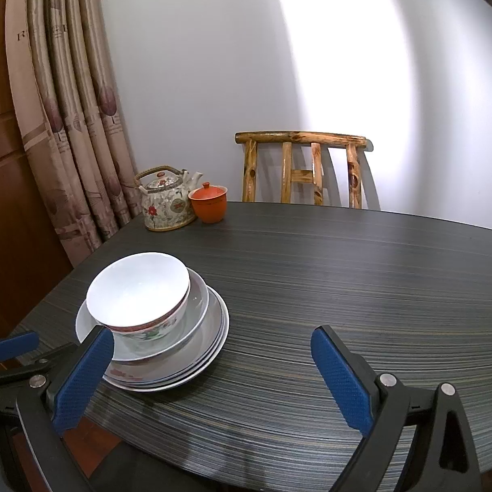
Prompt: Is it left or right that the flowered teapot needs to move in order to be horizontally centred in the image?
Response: Right

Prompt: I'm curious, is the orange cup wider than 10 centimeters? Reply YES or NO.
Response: NO

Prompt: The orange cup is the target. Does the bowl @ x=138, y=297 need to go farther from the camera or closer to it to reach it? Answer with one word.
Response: Farther

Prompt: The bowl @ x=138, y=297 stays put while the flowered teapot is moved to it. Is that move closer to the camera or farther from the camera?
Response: Closer

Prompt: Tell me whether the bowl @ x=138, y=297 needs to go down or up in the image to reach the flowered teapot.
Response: Up

